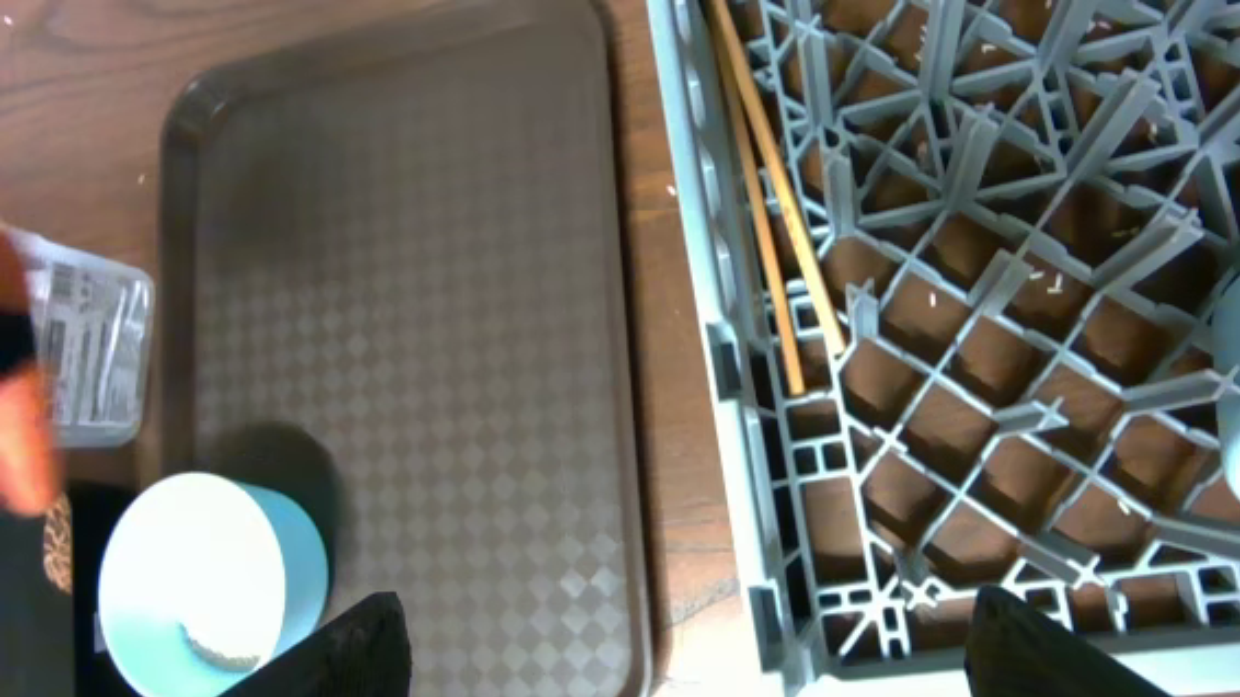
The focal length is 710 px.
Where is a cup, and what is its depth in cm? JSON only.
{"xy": [211, 581], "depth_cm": 40.2}
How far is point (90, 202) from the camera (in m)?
0.474
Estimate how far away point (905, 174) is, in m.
0.330
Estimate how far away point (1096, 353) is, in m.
0.314
